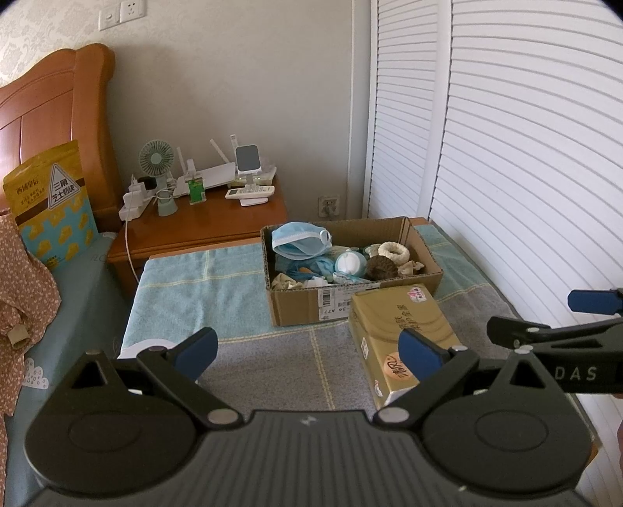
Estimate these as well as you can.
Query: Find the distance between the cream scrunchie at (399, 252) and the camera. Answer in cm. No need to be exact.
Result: 41
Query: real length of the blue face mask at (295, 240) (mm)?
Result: 78
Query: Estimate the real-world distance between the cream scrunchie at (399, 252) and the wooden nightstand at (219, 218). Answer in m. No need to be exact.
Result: 0.47
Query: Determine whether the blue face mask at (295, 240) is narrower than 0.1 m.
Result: Yes
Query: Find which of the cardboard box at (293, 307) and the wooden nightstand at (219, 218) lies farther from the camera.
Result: wooden nightstand
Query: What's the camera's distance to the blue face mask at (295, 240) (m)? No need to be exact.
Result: 0.38
